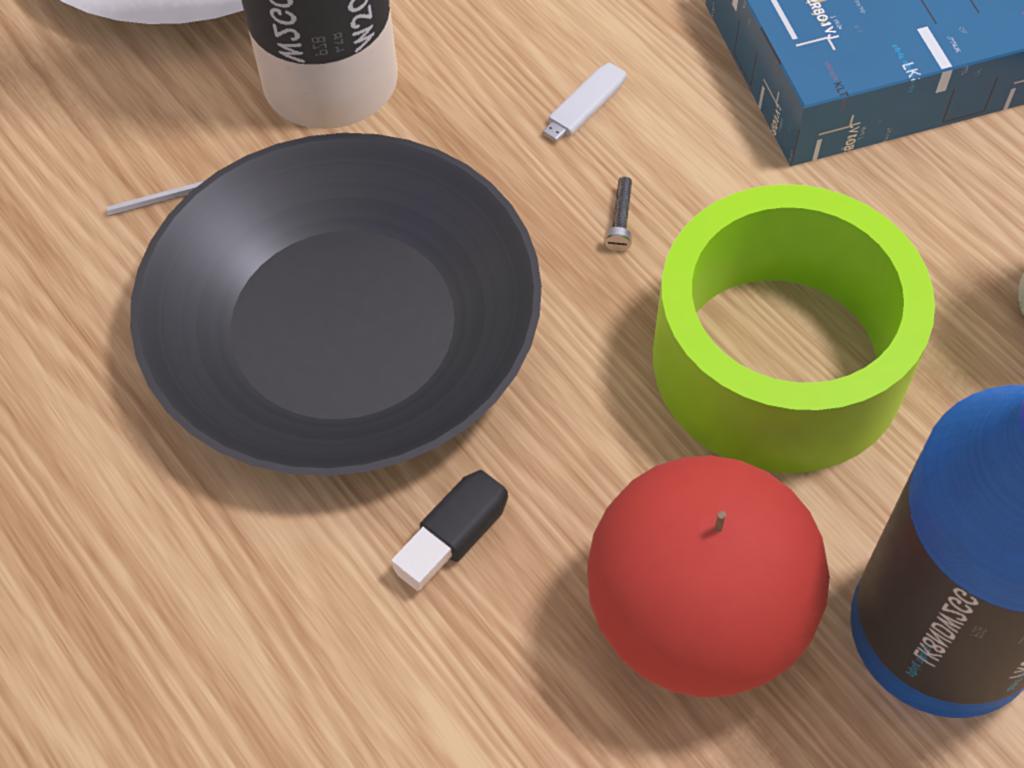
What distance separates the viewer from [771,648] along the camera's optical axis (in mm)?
455

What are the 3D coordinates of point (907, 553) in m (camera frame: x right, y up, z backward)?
(0.118, -0.051, -0.439)

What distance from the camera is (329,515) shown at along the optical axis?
0.540 m

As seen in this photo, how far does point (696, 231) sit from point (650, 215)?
2.60 inches

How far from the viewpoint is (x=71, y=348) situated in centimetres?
57.8

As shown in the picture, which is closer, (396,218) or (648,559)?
(648,559)

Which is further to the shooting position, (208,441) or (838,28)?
(838,28)

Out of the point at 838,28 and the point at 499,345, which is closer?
the point at 499,345

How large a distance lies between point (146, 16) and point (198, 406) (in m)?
0.203

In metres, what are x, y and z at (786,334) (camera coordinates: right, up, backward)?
(0.108, 0.019, -0.576)

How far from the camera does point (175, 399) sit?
0.539 metres

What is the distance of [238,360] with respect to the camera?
0.569 m

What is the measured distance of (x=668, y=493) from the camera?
1.527 ft

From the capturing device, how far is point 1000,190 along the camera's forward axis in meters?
0.610

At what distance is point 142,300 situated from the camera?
561 millimetres

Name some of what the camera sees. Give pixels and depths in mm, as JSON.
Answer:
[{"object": "plug", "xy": [451, 528], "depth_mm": 521}, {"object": "plate", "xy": [335, 304], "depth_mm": 582}]

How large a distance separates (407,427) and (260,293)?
0.091 m

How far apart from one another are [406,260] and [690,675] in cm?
21.7
